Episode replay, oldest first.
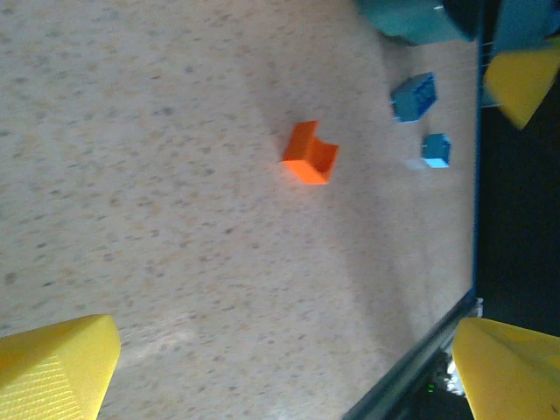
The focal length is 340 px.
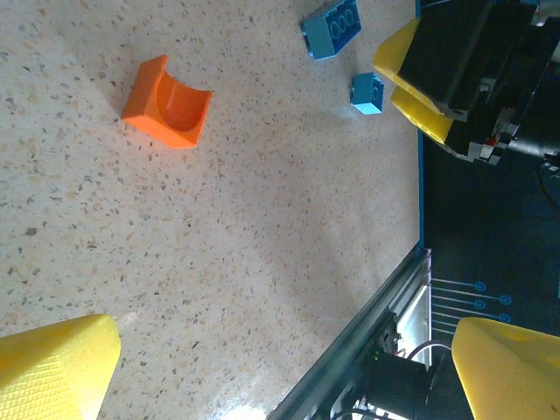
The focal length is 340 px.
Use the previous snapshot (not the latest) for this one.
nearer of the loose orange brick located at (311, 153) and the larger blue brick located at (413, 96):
The loose orange brick.
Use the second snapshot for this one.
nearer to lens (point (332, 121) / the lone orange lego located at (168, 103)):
The lone orange lego located at (168, 103).
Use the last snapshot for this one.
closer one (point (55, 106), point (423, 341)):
Point (55, 106).
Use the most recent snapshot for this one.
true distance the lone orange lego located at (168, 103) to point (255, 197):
9.5 centimetres.
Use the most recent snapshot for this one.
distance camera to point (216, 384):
21.8 centimetres.
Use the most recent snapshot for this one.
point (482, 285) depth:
60.7 centimetres.
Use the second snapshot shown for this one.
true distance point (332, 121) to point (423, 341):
51.8 centimetres.
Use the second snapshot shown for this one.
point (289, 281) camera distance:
27.8 centimetres.
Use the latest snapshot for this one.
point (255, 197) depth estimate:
23.9 centimetres.
